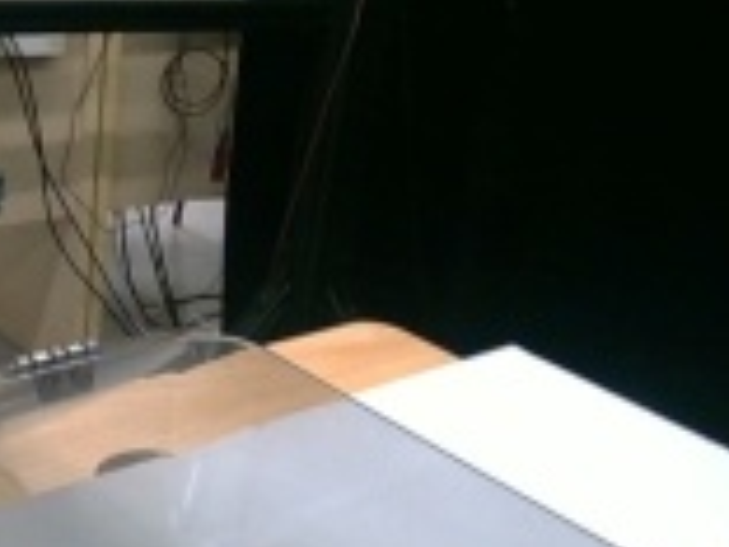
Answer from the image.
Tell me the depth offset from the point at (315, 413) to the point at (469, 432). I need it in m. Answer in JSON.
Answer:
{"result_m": 0.2}
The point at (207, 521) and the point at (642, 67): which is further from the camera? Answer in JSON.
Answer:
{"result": "point at (642, 67)"}
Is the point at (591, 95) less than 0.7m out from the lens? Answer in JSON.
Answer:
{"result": false}
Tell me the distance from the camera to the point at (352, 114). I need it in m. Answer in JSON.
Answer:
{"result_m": 1.5}
